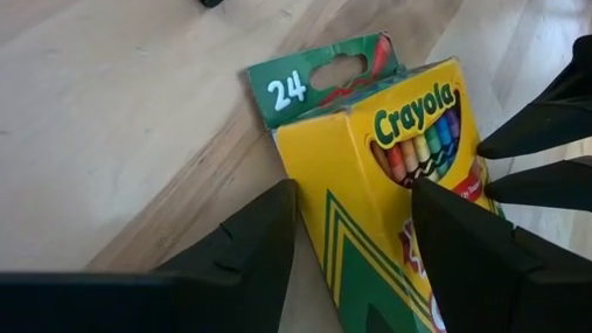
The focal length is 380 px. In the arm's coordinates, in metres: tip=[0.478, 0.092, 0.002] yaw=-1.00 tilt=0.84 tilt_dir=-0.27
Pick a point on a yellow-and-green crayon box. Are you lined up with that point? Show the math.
Yellow-and-green crayon box: at (374, 133)
Spot straight below the gripper: (357, 192)
Error right in the picture ~ -0.007 m, ignoring height (the point only appears right of the landing spot because of the viewpoint)
Error up in the picture ~ 0.015 m
Picture right, in the arm's axes = (cos(yaw), sin(yaw)) = (cos(-1.00), sin(-1.00)) = (0.540, -0.841)
Picture up, in the arm's axes = (-sin(yaw), cos(yaw)) = (0.841, 0.540)
Move = error right * picture right + error up * picture up = -0.007 * (0.540, -0.841) + 0.015 * (0.841, 0.540) = (0.009, 0.014) m
Target = tip + move = (0.478, 0.092) + (0.009, 0.014) = (0.487, 0.106) m
Length of the move = sqrt(0.009**2 + 0.014**2) = 0.017 m
Lined up (within 0.02 m)? 0.017 < 0.02, so yes
